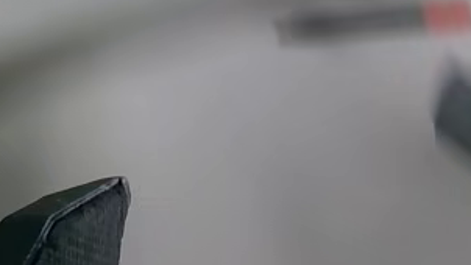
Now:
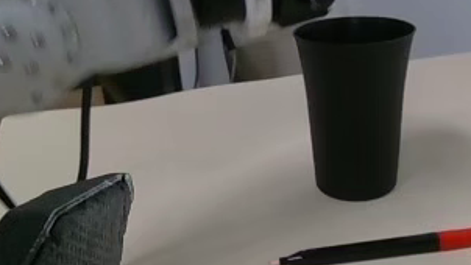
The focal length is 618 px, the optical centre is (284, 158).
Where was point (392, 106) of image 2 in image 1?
out of view
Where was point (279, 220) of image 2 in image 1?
[278, 1]
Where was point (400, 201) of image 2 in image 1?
out of view
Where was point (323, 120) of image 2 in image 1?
out of view
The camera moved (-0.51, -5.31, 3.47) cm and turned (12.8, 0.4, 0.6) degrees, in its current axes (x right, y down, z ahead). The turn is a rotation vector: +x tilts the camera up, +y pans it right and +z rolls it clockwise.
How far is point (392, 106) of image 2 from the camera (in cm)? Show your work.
Match in image 1: out of view, so can't triangulate
Estimated depth ~ 40.7 cm
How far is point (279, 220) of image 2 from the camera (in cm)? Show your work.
Match in image 1: (278, 1)
Lens distortion: small
Without the rotation = (278, 1) rotated by (-12.8, -0.4, -0.6) degrees = (273, 142)
Shift in y = 142 - 220 = -78 px
Pixels from centre = 142 - 158 = -16 px
Depth = (focal length * move down - pixels from centre * move ahead) / shift = (618 * (-5.31) - (-16) * 3.47) / (-78) = (-3281.58 - (-55.52)) / (-78) = -3226.06 / (-78) = 41.4 cm
